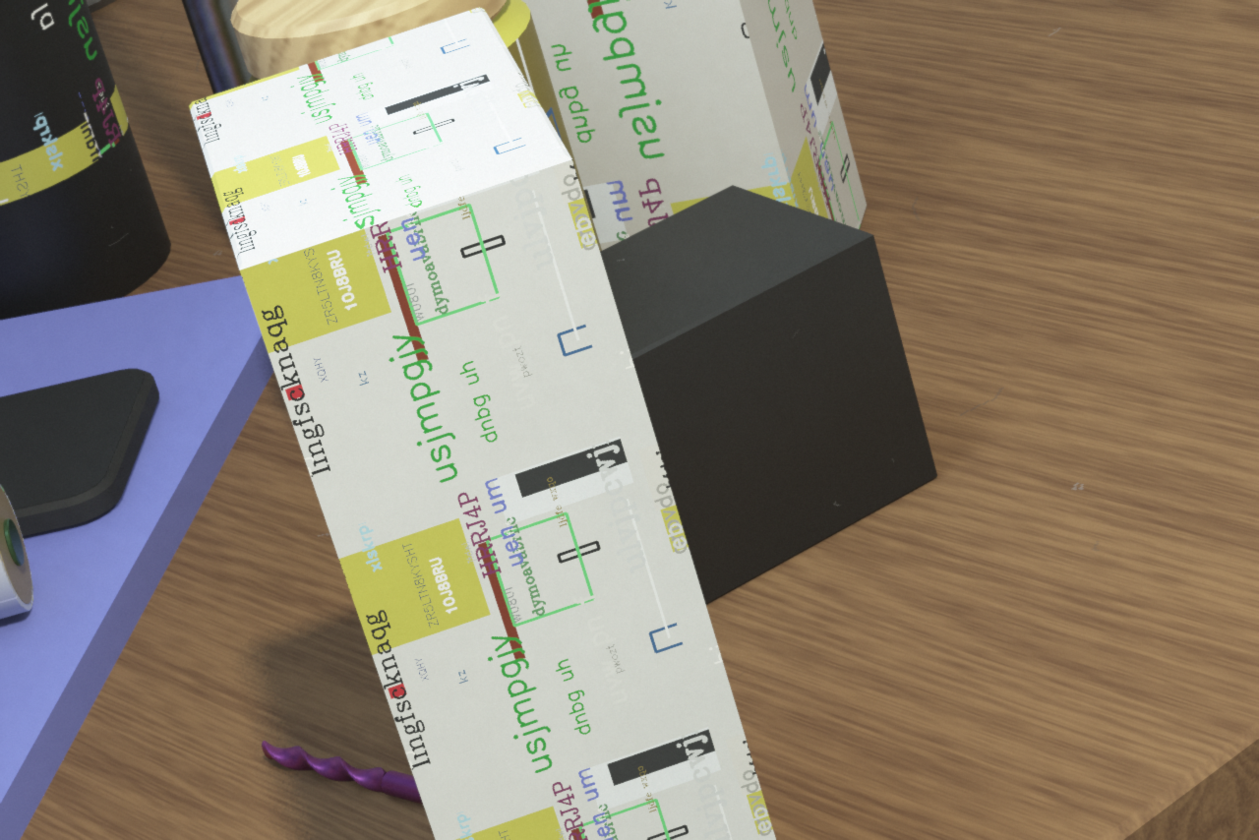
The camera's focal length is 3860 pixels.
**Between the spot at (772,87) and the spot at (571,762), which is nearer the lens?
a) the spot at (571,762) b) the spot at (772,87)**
a)

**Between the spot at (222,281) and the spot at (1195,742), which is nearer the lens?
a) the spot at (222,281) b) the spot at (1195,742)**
b)

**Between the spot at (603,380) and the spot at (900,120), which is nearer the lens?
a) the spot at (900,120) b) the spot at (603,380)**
b)

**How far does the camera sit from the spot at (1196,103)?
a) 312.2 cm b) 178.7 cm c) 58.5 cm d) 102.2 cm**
d)

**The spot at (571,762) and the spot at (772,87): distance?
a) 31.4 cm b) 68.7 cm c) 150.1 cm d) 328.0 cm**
a)

